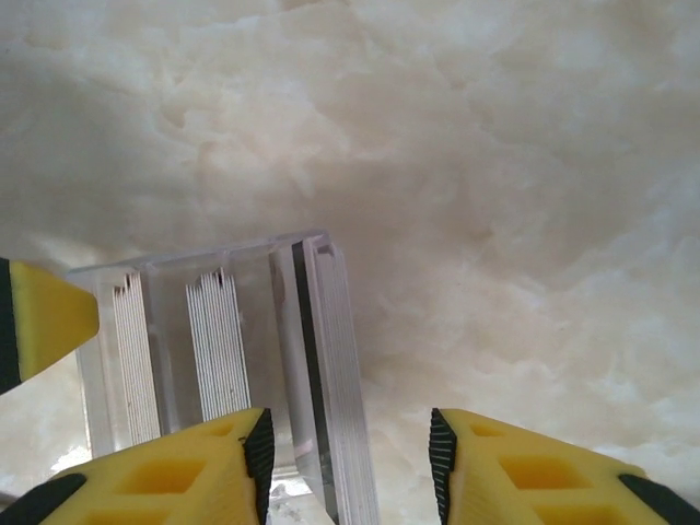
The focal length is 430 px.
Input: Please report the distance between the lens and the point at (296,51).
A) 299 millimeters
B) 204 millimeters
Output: B)
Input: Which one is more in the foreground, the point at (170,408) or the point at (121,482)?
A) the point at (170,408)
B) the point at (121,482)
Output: B)
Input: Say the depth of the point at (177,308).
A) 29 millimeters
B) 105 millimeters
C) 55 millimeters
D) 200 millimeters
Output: D)
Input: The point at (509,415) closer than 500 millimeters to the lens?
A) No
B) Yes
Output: B)
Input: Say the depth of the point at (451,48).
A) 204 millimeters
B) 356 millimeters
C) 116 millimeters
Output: A)
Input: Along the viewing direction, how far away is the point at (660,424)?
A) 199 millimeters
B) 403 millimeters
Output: A)
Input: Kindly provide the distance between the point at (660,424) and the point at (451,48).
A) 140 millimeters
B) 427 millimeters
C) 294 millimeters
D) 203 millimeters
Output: D)
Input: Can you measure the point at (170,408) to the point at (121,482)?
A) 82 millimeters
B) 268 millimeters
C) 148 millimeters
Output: C)
